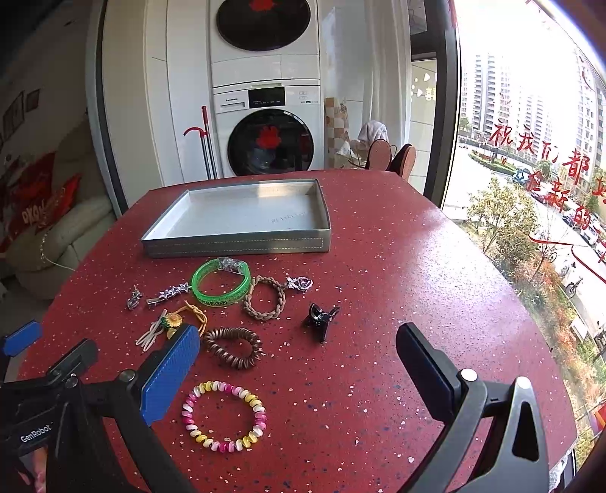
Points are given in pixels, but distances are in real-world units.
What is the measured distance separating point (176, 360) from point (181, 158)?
4.678 feet

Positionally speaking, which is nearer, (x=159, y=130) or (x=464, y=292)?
(x=464, y=292)

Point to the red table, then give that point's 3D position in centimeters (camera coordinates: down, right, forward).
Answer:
[398, 265], at (0.9, 13.6, 29.1)

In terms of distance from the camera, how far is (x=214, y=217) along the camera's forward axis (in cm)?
40.8

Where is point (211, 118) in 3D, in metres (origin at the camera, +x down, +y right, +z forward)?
(-0.778, -0.474, 1.065)

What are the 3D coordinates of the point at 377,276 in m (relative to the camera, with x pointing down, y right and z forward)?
(0.022, 0.101, 0.278)

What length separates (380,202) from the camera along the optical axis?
0.446m

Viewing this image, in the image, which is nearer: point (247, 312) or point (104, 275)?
point (247, 312)

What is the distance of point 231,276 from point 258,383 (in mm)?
147

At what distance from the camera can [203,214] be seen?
1.380 ft

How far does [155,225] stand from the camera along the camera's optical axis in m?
0.354

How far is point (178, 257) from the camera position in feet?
1.044

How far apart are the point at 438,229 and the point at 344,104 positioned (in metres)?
1.172

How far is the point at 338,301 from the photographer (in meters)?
0.250

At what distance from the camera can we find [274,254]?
320 millimetres

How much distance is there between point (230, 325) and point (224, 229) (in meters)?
0.188

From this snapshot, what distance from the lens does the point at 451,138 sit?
78.8 centimetres

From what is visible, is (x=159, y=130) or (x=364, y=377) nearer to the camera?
(x=364, y=377)
